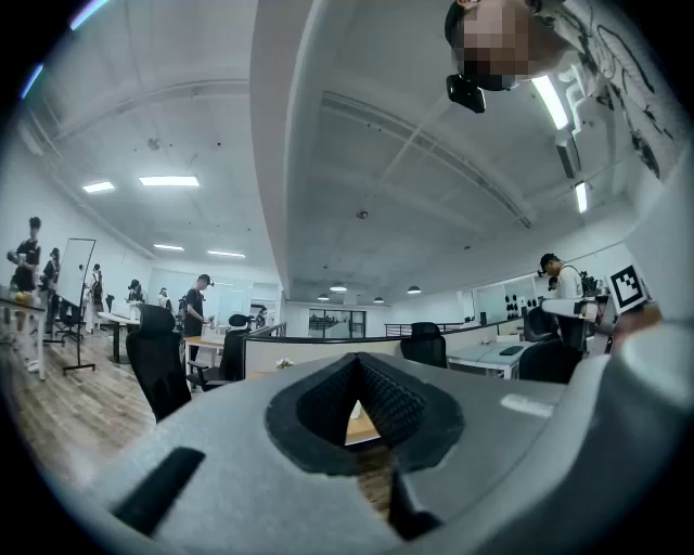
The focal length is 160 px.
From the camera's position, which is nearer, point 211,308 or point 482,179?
point 482,179

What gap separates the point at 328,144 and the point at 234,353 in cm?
288.5

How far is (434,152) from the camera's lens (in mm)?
1916

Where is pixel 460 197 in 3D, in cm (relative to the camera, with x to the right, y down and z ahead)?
(229.8, -164.2, 295.1)

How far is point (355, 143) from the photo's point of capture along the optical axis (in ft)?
6.763

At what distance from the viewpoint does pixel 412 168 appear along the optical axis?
2.430 metres

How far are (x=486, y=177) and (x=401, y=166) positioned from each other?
148.7 cm

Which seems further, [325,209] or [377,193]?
[325,209]

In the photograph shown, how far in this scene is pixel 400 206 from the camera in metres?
3.374

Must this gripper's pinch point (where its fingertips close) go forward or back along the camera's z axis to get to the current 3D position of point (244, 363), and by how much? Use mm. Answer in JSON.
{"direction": "forward", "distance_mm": 895}

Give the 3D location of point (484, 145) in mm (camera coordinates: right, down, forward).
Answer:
(1842, -1809, 1557)

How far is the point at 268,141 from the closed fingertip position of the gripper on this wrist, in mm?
1191

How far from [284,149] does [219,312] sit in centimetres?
563.4

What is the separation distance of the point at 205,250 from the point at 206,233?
783 millimetres

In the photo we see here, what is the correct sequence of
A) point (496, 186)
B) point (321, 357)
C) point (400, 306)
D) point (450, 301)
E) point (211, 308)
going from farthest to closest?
point (400, 306), point (450, 301), point (211, 308), point (496, 186), point (321, 357)

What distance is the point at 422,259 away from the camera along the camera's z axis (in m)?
5.770

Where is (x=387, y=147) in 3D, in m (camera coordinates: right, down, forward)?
(0.534, -1.936, 2.111)

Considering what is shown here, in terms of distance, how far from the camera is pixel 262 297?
529.1 centimetres

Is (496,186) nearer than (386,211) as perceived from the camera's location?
Yes

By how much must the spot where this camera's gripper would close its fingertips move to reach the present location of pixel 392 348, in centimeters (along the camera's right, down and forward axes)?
(36.7, 65.4, 135.3)

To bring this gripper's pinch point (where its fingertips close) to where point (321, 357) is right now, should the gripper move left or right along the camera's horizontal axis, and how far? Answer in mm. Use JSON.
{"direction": "left", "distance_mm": 258}

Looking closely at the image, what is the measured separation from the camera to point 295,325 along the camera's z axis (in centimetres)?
604.4

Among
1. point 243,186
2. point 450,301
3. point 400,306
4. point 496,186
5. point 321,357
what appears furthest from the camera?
point 400,306

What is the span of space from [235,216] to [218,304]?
115.52 inches

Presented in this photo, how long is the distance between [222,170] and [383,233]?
157.15 inches

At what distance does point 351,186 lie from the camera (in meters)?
2.898

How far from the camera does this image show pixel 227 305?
4.586m
